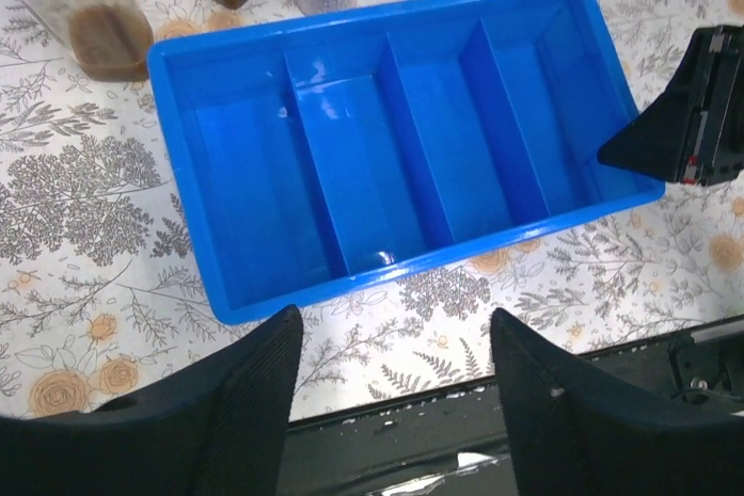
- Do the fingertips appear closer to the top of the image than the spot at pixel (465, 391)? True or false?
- True.
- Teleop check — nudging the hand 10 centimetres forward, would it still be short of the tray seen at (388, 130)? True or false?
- True.
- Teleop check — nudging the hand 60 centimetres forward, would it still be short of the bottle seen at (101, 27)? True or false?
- False.
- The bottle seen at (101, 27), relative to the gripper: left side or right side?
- For the bottle seen at (101, 27), it's left.
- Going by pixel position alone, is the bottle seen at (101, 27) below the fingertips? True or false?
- False.
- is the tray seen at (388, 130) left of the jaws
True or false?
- True.
